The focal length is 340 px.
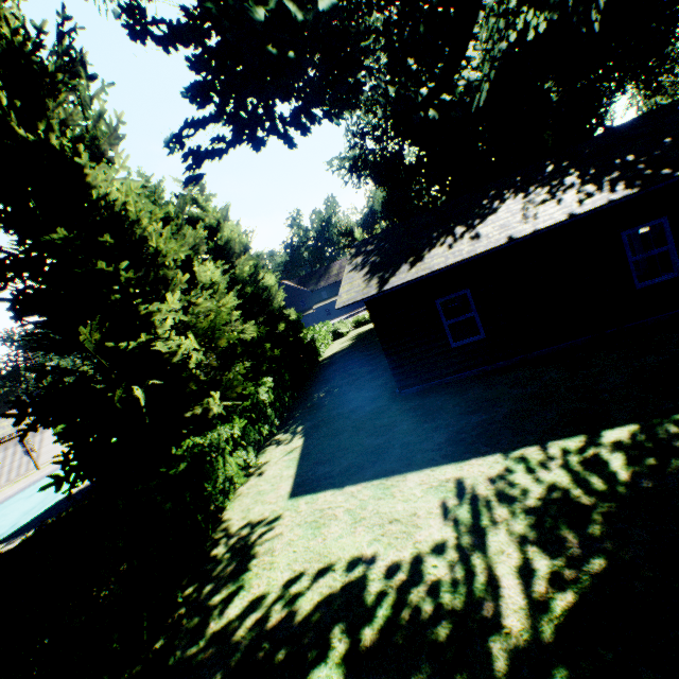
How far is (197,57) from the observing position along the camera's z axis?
7301mm

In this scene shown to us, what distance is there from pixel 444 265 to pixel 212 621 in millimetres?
8720

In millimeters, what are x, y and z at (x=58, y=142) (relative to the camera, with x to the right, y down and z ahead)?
(-7872, -5521, 9523)

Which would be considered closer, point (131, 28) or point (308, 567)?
point (308, 567)

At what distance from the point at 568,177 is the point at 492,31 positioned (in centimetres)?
473

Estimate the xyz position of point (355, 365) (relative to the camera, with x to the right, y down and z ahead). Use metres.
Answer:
(0.91, 1.44, 18.84)

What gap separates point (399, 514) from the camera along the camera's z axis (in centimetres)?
593

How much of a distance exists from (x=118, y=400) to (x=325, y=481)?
5.69m

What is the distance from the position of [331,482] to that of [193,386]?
4.65 m

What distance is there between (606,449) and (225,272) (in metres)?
19.6

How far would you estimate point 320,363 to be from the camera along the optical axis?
2395 centimetres

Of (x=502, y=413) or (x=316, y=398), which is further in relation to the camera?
(x=316, y=398)

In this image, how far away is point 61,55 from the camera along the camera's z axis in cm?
1055

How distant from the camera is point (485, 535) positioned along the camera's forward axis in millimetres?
4820

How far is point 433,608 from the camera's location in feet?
13.5

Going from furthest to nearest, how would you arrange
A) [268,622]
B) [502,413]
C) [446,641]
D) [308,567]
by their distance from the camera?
[502,413], [308,567], [268,622], [446,641]

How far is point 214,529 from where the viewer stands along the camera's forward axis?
782 centimetres

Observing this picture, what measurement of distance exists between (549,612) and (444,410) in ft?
18.8

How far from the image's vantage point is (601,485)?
4875 millimetres

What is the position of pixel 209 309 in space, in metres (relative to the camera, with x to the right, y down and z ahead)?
(-4.71, -1.10, 12.30)

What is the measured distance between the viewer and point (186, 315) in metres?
11.2

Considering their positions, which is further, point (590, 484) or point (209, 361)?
point (209, 361)

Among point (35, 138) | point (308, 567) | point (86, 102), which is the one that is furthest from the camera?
point (86, 102)
